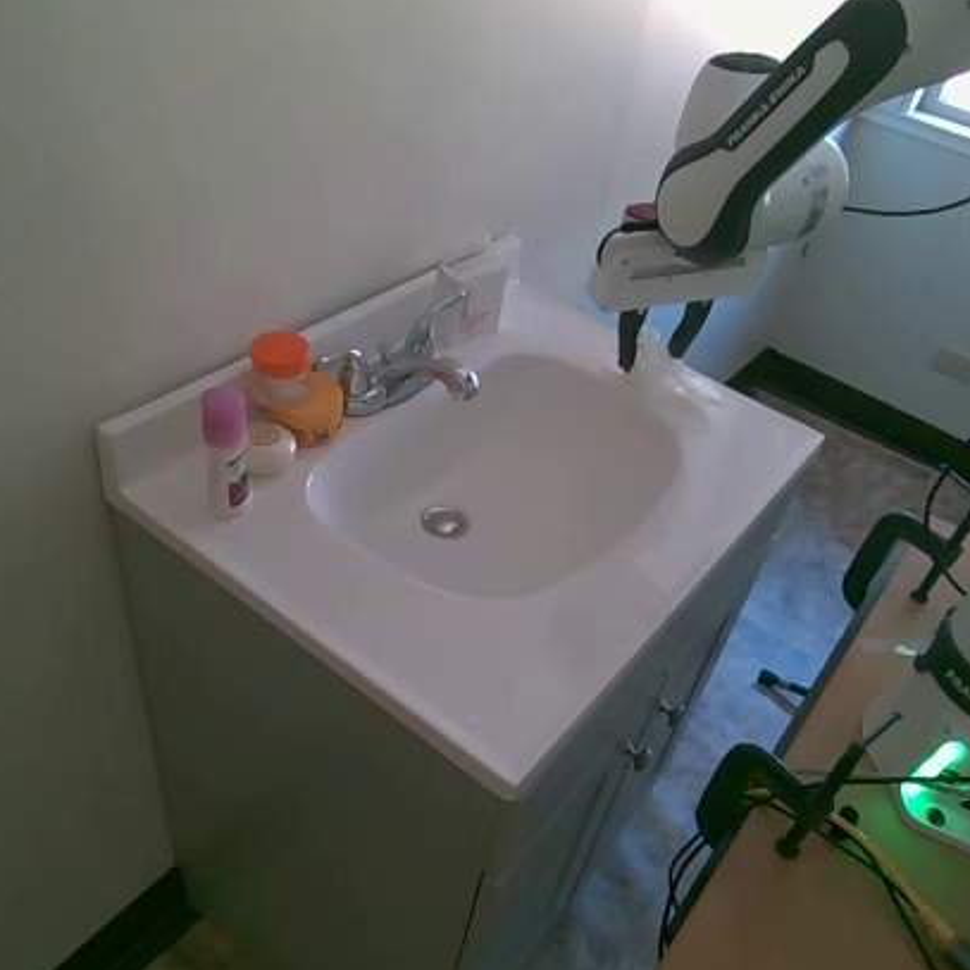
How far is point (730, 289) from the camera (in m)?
1.026
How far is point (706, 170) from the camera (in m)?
0.765
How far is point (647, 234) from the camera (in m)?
0.944
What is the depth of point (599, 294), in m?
0.967
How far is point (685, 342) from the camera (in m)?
1.074
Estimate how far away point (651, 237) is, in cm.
94.8
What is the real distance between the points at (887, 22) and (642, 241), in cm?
33.7
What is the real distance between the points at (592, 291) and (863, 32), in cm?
37.9
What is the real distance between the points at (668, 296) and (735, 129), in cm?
27.1
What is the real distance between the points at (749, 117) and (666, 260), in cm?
24.1
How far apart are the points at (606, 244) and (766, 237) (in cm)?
17.8
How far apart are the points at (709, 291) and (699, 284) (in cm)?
1.9
